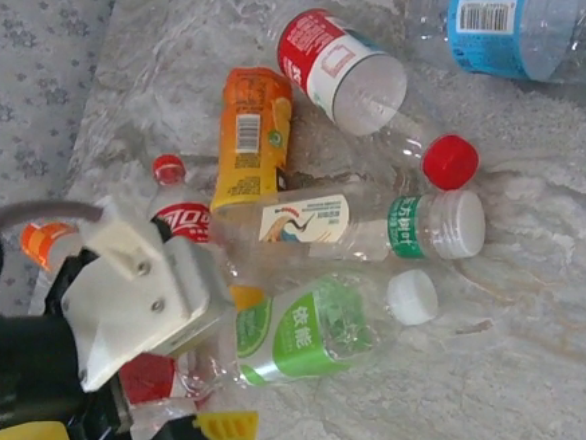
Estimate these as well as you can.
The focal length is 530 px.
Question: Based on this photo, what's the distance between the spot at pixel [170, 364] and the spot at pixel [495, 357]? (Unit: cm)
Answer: Around 25.4 cm, point to point.

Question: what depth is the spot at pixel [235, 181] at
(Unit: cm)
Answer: Close to 41.5 cm.

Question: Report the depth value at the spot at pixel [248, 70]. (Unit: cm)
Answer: The spot at pixel [248, 70] sits about 44.4 cm away.

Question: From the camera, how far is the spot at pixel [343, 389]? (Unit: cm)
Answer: It's roughly 36.4 cm from the lens.

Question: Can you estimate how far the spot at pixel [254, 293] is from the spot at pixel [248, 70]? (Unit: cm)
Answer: It's about 18.5 cm.

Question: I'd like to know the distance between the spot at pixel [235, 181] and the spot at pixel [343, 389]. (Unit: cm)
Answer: Roughly 17.7 cm in a straight line.

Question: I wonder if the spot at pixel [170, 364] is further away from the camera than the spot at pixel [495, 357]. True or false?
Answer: True.

